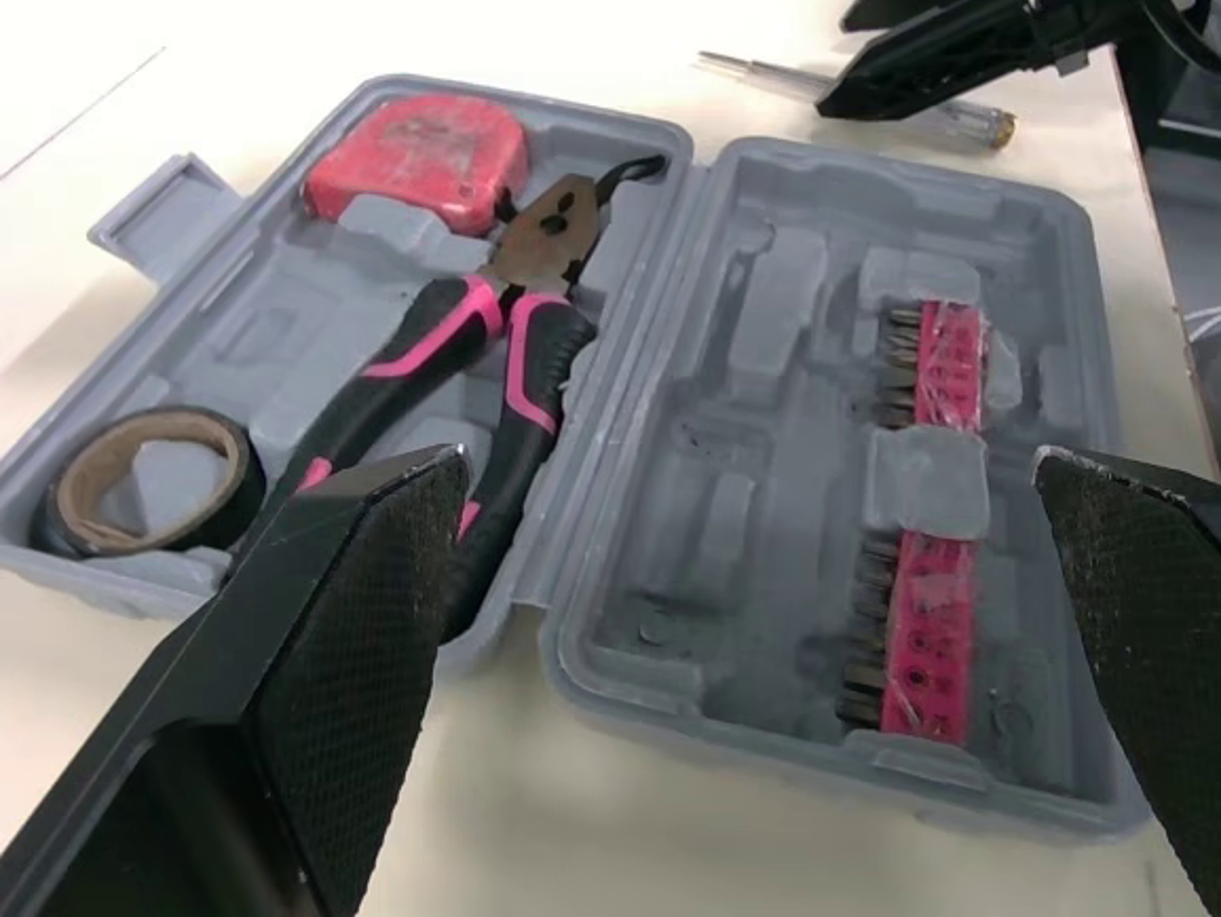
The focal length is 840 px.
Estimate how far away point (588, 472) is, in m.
0.192
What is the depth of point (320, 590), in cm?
6.5
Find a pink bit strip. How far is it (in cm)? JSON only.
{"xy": [930, 634], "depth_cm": 17.4}
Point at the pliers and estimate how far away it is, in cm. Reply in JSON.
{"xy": [467, 358], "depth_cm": 22.3}
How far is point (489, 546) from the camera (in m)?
0.180
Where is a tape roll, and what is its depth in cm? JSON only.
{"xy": [146, 480], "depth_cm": 19.2}
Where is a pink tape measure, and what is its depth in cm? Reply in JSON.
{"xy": [417, 153], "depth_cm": 26.1}
